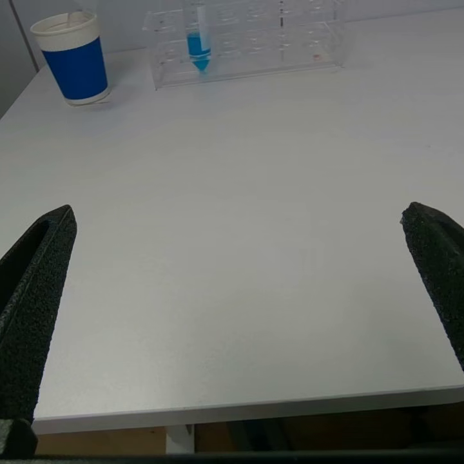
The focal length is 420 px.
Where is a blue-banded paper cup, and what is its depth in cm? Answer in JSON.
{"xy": [65, 33], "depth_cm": 45.4}
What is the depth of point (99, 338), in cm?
25.9
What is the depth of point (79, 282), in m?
0.295
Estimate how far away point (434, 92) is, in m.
0.425
